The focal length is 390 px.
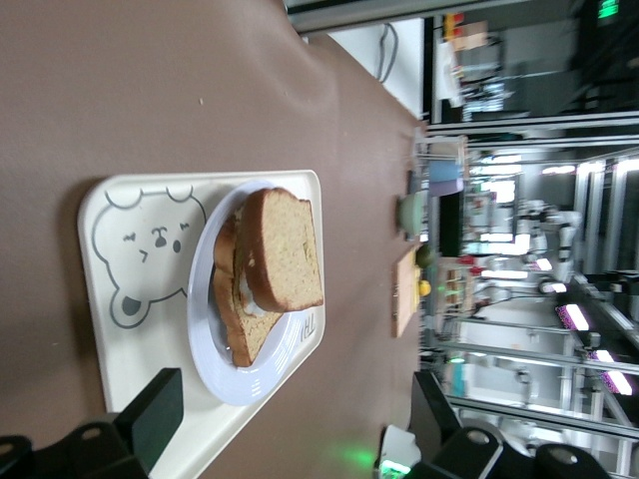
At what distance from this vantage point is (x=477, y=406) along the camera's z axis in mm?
1615

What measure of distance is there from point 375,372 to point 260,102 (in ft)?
2.501

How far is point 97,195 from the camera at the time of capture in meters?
0.255

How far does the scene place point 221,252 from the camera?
0.319m

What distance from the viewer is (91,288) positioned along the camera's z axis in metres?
0.253

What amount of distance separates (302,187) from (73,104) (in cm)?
32.8

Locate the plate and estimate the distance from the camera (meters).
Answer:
(215,340), 0.363 meters

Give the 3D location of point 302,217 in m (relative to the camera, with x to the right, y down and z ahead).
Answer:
(-0.020, -0.027, 0.384)

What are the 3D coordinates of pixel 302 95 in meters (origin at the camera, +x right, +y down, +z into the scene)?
(-0.029, -0.207, 0.538)

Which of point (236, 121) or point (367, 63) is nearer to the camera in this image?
point (236, 121)

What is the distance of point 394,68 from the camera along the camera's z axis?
107.3 centimetres

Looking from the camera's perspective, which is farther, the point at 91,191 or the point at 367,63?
the point at 367,63

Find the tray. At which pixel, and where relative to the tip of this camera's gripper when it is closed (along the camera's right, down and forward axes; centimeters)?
(120, 329), offset (-13.5, 0.0, 11.2)

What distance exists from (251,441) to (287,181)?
32.0cm

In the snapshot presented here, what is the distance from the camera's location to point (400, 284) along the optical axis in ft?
3.919

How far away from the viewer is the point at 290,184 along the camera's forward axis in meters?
0.511

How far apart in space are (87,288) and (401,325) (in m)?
1.091

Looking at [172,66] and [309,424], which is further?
[309,424]

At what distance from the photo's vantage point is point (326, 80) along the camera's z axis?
2.020 ft
